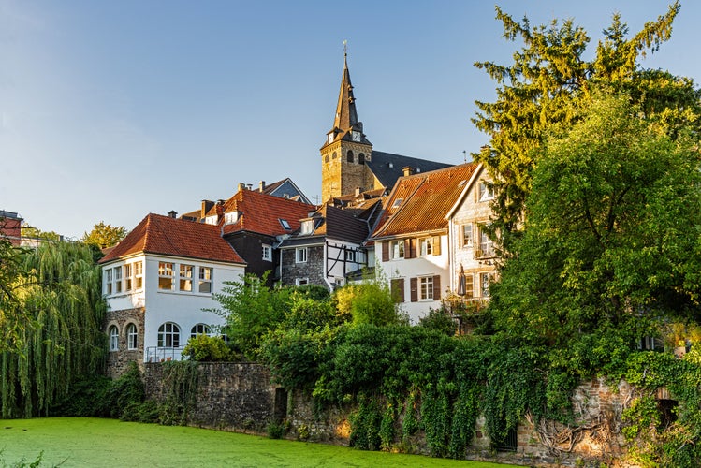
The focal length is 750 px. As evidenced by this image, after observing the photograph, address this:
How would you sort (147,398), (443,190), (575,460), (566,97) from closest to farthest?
(575,460), (566,97), (147,398), (443,190)

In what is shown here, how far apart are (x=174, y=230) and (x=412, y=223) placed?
12.9 m

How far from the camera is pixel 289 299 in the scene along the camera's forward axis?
34.8 meters

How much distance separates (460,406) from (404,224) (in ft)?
65.4

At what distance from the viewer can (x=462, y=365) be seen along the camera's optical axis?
22.1m

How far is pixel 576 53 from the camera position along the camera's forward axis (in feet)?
83.6

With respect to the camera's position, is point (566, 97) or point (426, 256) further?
point (426, 256)

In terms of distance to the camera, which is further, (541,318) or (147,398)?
(147,398)

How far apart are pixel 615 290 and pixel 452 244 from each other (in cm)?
1773

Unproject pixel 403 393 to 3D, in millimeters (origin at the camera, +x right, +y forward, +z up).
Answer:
(1682, 23719, -5030)

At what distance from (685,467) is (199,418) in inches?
768

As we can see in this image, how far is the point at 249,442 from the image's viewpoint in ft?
85.1

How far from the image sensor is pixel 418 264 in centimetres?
3934

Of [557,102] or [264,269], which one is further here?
[264,269]

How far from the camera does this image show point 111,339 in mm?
38500

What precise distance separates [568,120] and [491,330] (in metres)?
9.63

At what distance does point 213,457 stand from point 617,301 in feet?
40.6

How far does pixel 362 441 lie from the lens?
24.1 meters

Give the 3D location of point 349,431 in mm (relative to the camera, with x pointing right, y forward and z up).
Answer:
(-31, 24906, -6552)

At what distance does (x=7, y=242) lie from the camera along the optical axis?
1045cm

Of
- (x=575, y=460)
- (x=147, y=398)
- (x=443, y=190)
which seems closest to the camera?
(x=575, y=460)

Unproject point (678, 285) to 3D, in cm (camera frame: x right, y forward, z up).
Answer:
(853, 1959, -135)

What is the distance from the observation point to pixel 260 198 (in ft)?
167
